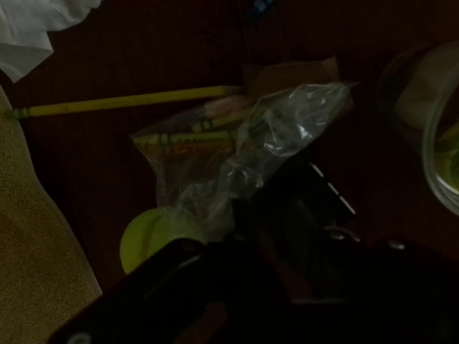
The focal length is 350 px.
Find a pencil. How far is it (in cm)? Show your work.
Location: (122, 102)
Edges: (12, 113), (239, 89)
Span in pixels = sqrt((239 - 12)**2 + (113 - 89)**2) = 228 px
Real span ~ 16.9 cm
Distance = focal length * real span / span in pixels = 350 * 16.9 / 228 = 25.9 cm
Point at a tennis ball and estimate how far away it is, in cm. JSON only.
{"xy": [146, 235], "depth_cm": 25.1}
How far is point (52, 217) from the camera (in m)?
0.287
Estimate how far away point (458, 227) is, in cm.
29.2
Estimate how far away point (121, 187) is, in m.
0.290
